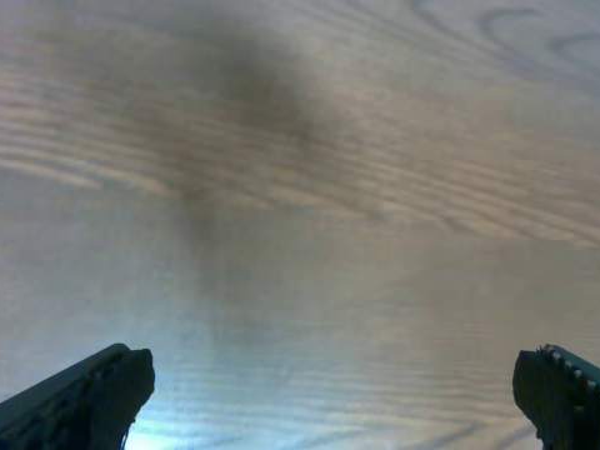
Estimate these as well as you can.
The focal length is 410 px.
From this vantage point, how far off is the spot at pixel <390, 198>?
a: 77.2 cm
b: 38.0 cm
b: 38.0 cm
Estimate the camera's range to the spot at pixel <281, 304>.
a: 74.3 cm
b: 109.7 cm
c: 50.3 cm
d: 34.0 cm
d: 34.0 cm
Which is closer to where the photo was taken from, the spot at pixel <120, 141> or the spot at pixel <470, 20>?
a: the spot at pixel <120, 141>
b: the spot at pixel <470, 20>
a: the spot at pixel <120, 141>
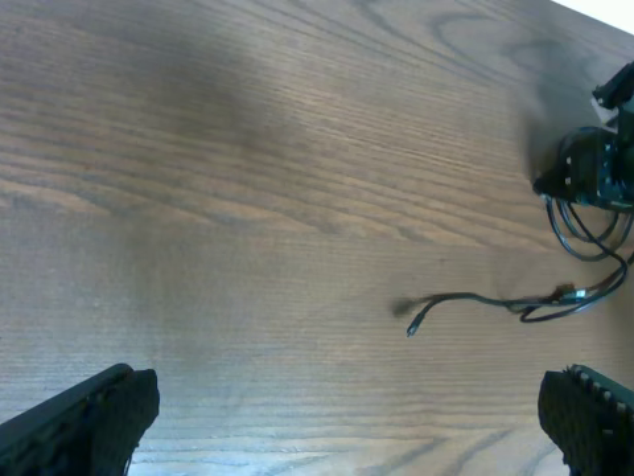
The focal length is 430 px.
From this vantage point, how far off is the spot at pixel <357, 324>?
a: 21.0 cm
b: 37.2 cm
b: 37.2 cm
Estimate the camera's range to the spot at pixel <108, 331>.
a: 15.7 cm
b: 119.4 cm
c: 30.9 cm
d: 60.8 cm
c: 30.9 cm
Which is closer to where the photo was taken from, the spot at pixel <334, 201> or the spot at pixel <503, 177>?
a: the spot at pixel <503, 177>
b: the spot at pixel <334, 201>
b: the spot at pixel <334, 201>
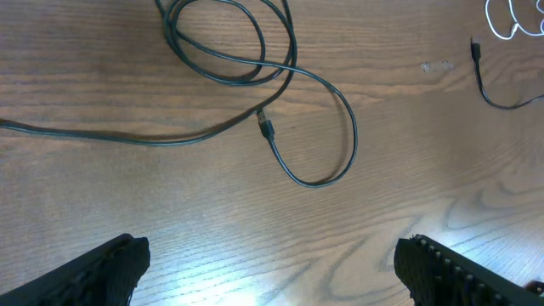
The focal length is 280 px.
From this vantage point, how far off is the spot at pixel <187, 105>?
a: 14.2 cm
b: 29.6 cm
b: 29.6 cm
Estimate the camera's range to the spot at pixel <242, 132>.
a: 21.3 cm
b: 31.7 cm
b: 31.7 cm
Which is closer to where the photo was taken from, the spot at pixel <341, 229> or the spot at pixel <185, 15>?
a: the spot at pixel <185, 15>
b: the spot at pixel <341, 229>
a: the spot at pixel <185, 15>
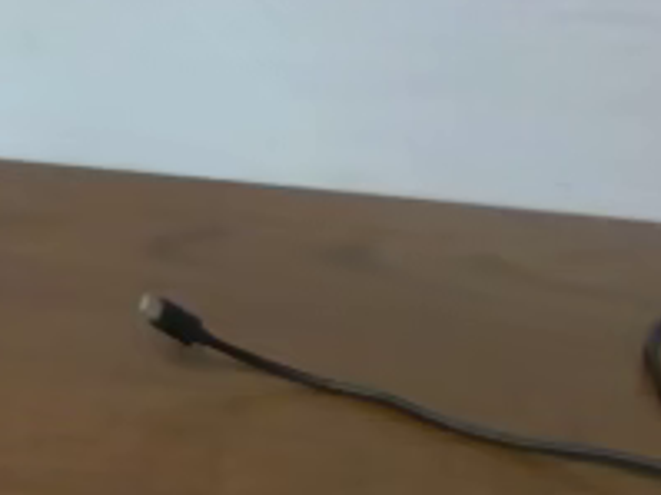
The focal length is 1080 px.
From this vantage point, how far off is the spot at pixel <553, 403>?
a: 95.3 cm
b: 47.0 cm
b: 47.0 cm
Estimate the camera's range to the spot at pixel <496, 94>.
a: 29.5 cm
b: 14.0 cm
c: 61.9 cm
c: 61.9 cm
